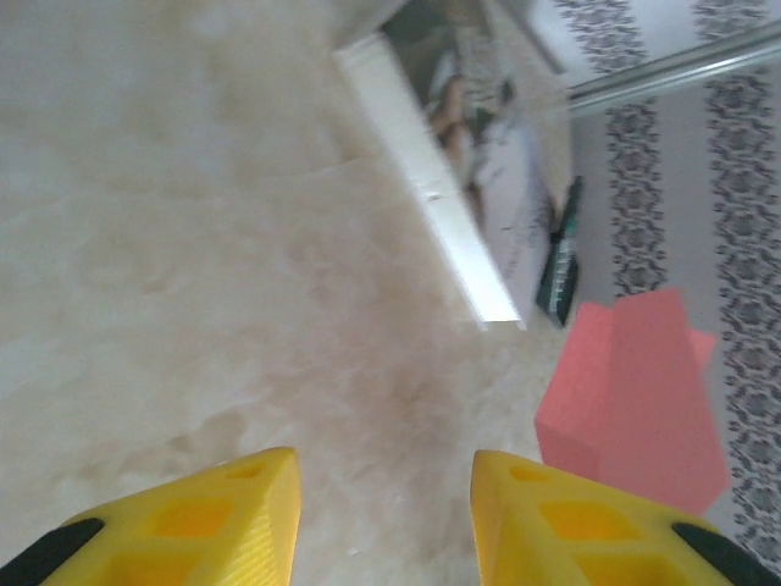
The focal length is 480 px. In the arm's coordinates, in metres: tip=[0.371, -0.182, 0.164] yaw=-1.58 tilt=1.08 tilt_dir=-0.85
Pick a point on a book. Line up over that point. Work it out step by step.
Book: pixel (435, 67)
Where the gripper would land: (71, 425)
Offset right in the picture ≈ 0.179 m
Offset up in the picture ≈ 0.228 m
Picture right, in the arm's axes = (cos(yaw), sin(yaw)) = (cos(-1.58), sin(-1.58)) = (-0.009, -1.000)
Picture up, in the arm's axes = (-sin(yaw), cos(yaw)) = (1.000, -0.009)
Move = offset right × picture right + offset up × picture up = 0.179 × (-0.009, -1.000) + 0.228 × (1.000, -0.009) = (0.226, -0.181) m
Target = tip + move = (0.371, -0.182) + (0.226, -0.181) = (0.597, -0.363) m
Distance to move = √(0.226² + (-0.181)²) = 0.290 m
Lined up to begin with (within 0.02 m)? 0.290 ≥ 0.02, so no
